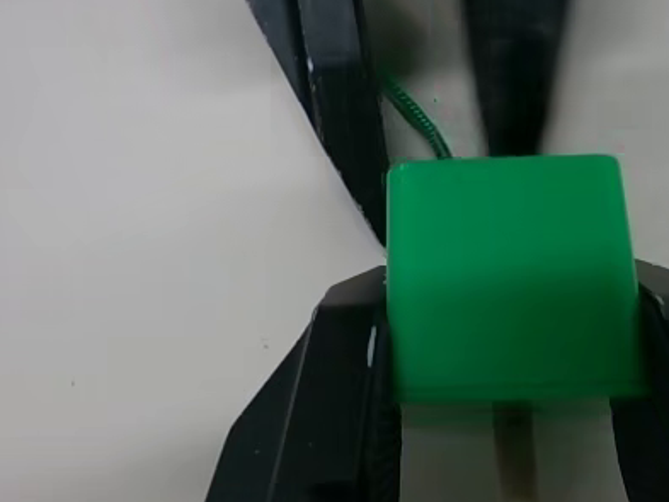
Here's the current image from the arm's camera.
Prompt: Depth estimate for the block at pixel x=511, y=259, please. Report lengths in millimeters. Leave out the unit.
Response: 76

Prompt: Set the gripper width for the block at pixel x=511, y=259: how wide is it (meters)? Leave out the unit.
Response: 0.028

